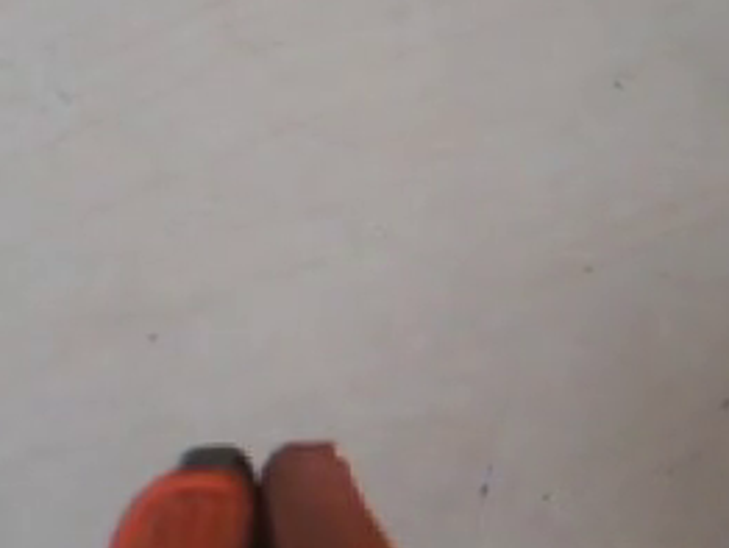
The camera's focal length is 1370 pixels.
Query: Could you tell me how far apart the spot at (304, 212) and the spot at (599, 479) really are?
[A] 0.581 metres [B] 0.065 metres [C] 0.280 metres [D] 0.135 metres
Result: B
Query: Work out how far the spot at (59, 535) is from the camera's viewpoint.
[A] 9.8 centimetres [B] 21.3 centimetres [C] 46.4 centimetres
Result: B
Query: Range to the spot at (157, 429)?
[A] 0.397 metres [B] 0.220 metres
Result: B
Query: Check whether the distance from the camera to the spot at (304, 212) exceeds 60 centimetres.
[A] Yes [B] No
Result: B
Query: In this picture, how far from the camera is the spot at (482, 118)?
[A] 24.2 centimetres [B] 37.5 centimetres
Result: A
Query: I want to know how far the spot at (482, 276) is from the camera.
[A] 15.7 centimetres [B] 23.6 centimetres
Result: B
